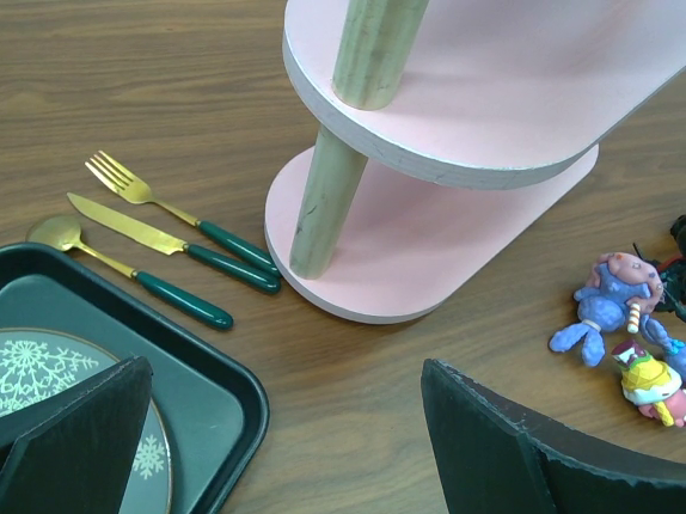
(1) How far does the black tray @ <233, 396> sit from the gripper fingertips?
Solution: Approx. 0.197 m
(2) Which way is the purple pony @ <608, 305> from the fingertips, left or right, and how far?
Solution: Right: 0.255 m
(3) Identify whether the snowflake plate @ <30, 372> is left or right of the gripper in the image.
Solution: Left
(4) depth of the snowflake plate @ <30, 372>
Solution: Approx. 0.307 m
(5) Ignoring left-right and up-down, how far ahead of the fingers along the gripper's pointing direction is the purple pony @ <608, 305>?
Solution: Approx. 0.162 m
